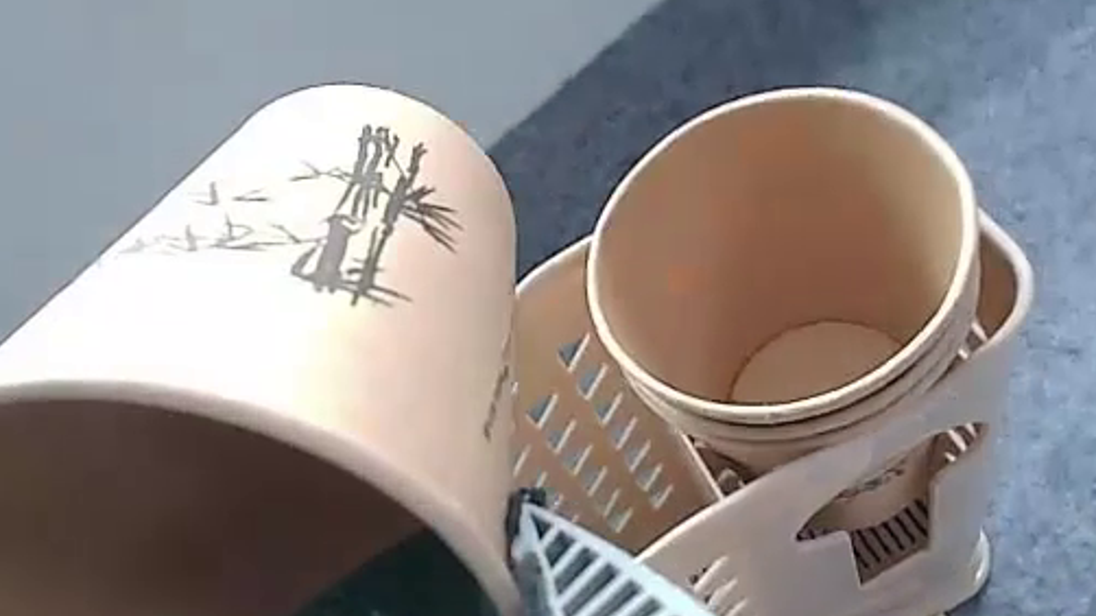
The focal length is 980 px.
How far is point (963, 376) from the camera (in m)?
0.197
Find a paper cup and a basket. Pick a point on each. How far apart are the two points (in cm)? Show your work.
Paper cup: at (787, 245), depth ≈ 24.5 cm
Basket: at (822, 599), depth ≈ 26.5 cm
Offset across the image ≈ 9.4 cm
Depth offset = 26.5 - 24.5 = 2.0 cm
Straight-line distance = √(offset across the image² + depth offset²) = √(9.4² + 2.0²) = 9.6 cm
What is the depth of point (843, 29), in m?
0.452
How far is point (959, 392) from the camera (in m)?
0.202
